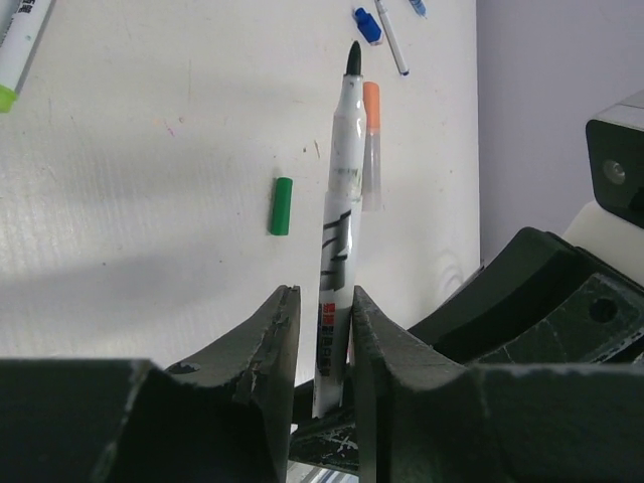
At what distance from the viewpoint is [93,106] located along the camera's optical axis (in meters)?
0.182

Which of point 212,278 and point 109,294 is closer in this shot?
point 109,294

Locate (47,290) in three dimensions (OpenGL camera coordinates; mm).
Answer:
(-120, -20, -171)

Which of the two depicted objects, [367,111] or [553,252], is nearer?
[553,252]

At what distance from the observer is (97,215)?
0.186 metres

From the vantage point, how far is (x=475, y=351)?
154mm

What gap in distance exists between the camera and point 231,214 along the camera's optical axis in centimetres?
25.3

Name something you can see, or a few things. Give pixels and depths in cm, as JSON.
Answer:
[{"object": "white tabletop", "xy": [131, 201], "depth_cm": 19.9}, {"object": "white-barrelled marker", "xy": [339, 201], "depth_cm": 10.3}, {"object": "loose green tube cap", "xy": [281, 206], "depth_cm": 28.0}]

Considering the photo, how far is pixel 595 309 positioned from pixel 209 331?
19.9cm

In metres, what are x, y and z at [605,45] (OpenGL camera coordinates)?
(0.437, 0.309, -0.604)

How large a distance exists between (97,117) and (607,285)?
0.217m

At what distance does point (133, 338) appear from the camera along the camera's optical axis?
204 millimetres

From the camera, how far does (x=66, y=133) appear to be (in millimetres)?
174

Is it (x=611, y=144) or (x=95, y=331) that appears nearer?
(x=611, y=144)

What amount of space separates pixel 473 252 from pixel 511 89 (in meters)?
0.293

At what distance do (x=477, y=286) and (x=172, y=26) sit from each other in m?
0.204

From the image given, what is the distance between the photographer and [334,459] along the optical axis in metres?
0.138

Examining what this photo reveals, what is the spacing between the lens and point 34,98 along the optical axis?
16.3 cm
